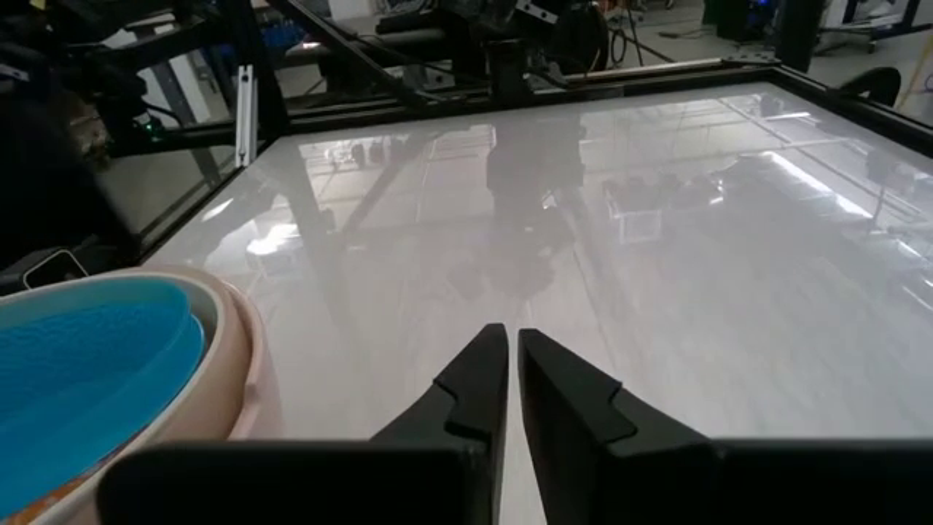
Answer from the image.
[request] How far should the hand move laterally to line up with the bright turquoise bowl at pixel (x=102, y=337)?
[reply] Looks like 0.168 meters left.
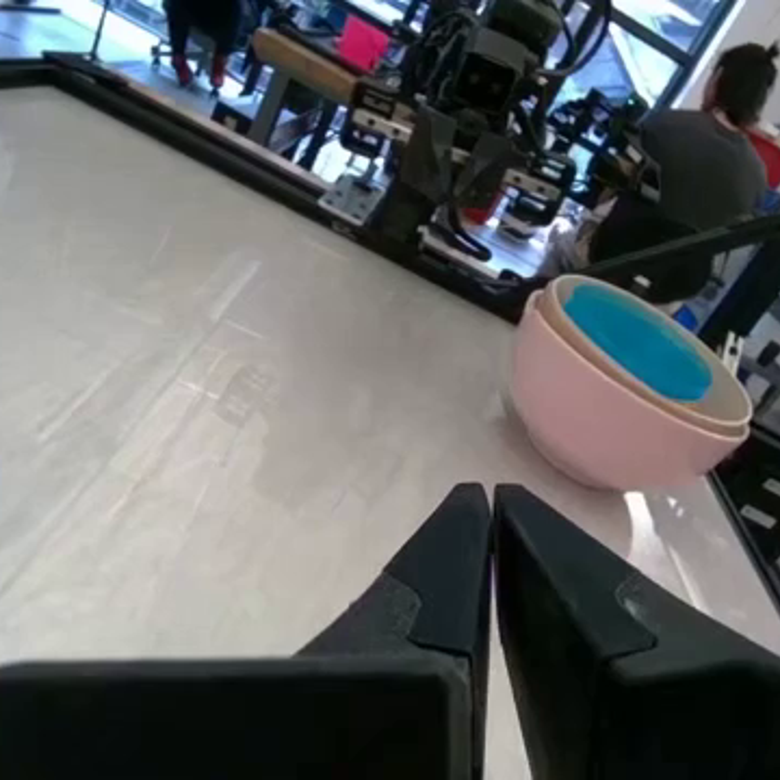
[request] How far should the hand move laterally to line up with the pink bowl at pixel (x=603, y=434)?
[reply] Looks like 0.109 meters right.
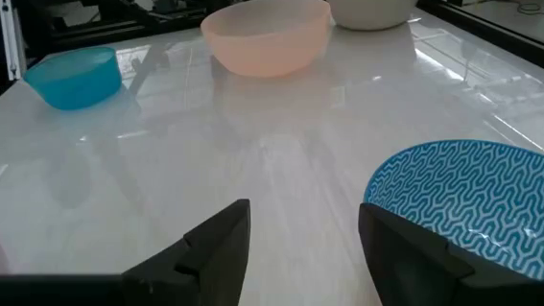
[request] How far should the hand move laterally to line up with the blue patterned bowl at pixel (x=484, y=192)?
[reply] Looks like 0.118 meters right.
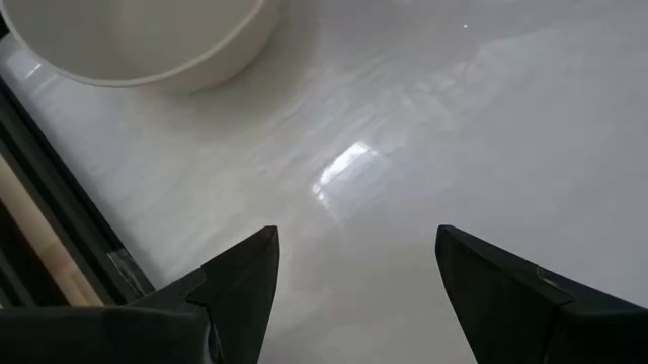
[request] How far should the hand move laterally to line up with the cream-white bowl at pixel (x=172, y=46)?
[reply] Looks like 0.125 meters left.
